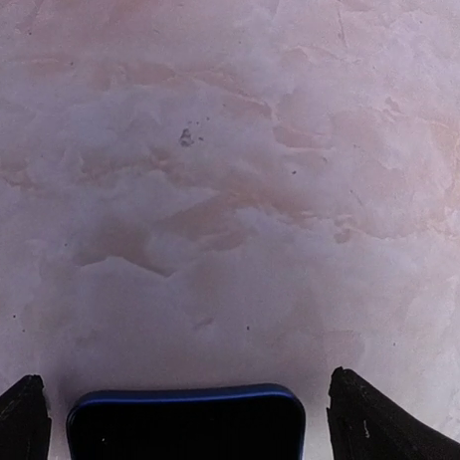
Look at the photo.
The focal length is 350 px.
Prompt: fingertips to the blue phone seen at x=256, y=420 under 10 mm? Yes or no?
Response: No.

